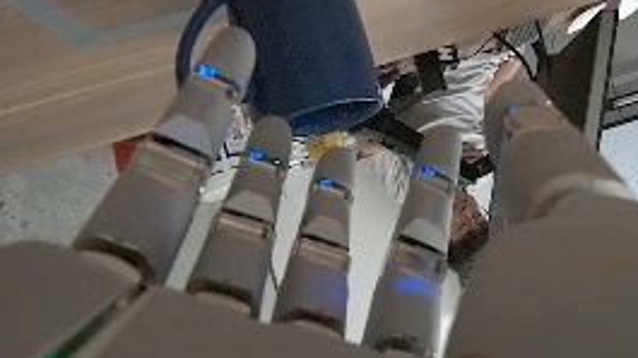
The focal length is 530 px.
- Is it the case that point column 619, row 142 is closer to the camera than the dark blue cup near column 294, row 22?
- Nope.
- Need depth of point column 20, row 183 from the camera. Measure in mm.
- 728mm.
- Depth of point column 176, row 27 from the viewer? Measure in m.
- 0.417m.
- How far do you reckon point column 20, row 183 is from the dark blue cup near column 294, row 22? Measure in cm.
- 54.8cm.
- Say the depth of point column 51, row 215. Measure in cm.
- 77.4cm.
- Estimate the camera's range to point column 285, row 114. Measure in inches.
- 12.0in.
